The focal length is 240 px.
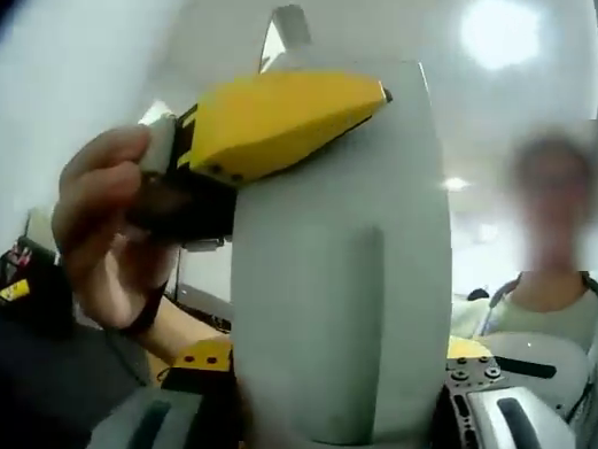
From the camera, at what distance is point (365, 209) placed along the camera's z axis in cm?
6.4

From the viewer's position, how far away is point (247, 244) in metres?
0.07

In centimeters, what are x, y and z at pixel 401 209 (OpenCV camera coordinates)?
(2.7, -0.4, 6.1)

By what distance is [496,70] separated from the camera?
0.87m

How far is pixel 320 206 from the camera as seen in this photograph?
67mm

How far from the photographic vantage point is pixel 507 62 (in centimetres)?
77.4

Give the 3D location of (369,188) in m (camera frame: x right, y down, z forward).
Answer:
(0.019, -0.010, 0.064)

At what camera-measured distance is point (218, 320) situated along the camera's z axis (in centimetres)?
59.9

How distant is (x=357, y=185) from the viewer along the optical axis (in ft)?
0.21

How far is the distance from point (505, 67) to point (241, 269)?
173.0cm

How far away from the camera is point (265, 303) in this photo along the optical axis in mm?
68

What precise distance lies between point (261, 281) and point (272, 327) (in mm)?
14

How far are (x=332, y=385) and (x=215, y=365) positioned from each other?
0.147 ft

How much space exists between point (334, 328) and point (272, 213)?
0.122 ft

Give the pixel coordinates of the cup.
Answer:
(343, 287)
